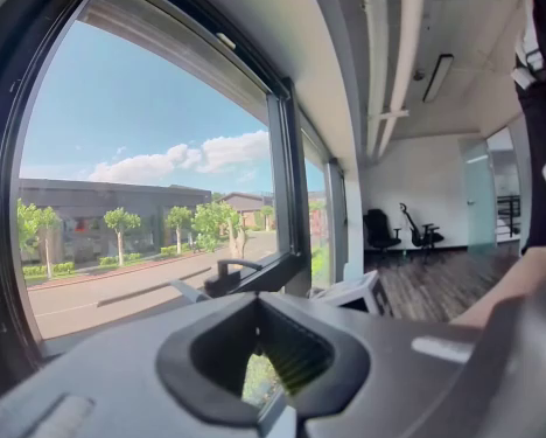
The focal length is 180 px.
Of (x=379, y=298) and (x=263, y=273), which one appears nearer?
(x=379, y=298)

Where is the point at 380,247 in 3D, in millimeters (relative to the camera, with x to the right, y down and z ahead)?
(2136, 566, 3267)

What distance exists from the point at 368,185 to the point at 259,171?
3.454 meters

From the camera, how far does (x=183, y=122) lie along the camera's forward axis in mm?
408

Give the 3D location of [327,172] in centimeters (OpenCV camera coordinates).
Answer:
(69.8, -58.6, 218.0)

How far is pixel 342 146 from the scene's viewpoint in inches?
70.17

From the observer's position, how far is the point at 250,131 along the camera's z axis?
0.664m

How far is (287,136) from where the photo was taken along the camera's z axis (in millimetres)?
720

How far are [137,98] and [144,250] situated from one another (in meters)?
0.361

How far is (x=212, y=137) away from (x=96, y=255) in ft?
1.496

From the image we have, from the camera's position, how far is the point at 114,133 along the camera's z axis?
25.6 cm

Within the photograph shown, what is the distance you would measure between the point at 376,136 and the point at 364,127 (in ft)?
0.827

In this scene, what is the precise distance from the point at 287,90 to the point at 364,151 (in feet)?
7.796

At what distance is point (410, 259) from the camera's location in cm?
302.5

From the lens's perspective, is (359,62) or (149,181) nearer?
(149,181)

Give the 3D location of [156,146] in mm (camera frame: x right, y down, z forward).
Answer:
(-277, -175, 348)

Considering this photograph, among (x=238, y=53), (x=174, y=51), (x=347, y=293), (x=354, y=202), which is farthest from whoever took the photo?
(x=354, y=202)

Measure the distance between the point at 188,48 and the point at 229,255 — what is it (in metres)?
0.688

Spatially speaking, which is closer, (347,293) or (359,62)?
(347,293)

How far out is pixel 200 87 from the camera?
0.443 metres

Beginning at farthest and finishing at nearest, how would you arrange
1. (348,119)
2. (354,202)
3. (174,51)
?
1. (354,202)
2. (348,119)
3. (174,51)

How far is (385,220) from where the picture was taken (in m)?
3.338

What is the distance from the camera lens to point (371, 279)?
14.9 centimetres
